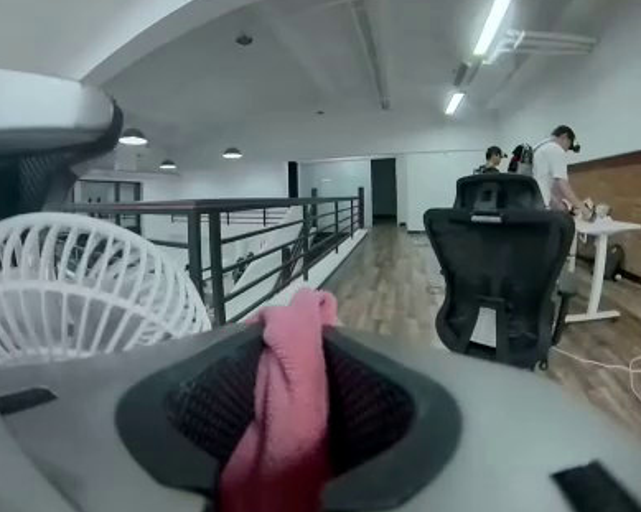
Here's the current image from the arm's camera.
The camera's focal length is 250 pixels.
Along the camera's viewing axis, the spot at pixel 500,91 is 3.54 m out.
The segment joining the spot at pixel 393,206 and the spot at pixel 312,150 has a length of 2.19 m.
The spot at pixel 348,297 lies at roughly 2.43 m from the camera.
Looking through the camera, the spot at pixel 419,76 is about 3.73 m away.
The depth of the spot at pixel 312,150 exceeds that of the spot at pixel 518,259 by 4.30 m.
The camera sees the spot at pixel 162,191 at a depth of 5.06 m.
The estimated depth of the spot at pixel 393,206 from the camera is 5.36 m.
